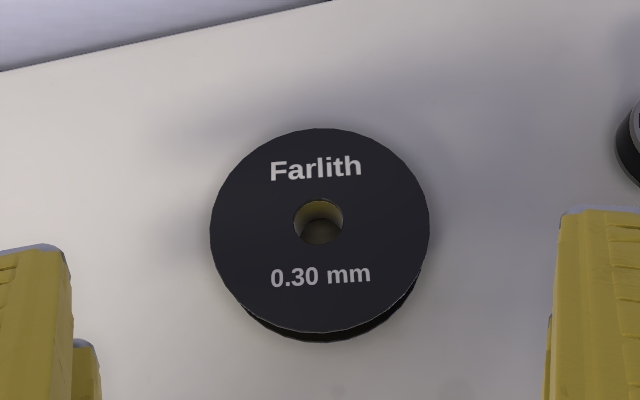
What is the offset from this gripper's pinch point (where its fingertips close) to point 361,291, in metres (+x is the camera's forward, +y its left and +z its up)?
(0.038, -0.016, -0.006)

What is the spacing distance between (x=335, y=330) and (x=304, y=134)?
0.253ft

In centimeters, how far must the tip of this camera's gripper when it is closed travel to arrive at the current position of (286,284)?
4.2

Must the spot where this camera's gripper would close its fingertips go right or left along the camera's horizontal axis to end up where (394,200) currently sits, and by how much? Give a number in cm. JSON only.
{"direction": "right", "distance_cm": 2.9}

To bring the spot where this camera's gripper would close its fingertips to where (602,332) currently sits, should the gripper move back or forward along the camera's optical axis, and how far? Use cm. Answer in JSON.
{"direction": "back", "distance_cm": 5.6}

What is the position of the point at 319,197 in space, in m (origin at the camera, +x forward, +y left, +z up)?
(0.199, 0.000, 0.001)

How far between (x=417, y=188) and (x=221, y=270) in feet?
0.251

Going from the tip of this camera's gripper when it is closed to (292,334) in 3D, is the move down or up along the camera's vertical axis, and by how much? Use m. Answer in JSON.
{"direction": "down", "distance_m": 0.024}

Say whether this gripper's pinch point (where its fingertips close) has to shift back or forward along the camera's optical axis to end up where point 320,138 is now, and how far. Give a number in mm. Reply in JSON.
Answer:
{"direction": "forward", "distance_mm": 65}

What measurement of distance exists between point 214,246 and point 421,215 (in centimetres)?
7.5

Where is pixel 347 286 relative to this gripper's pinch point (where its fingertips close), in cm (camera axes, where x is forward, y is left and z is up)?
(3.9, -1.1, -0.4)

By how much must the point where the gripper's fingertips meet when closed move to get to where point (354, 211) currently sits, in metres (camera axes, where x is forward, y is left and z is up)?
(0.051, -0.014, 0.021)

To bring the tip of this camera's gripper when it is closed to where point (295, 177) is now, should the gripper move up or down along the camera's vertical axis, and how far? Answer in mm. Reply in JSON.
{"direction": "up", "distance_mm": 34}

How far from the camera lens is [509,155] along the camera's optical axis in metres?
0.224

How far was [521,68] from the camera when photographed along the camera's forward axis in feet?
0.794

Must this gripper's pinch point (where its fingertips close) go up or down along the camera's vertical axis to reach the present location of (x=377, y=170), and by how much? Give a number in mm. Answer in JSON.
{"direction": "up", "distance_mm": 36}

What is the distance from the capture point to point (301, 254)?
7.49 inches

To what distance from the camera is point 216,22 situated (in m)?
0.269

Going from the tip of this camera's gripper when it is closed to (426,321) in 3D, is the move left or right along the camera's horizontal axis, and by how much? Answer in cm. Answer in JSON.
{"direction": "right", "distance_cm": 4.1}

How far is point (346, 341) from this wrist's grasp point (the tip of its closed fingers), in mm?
59
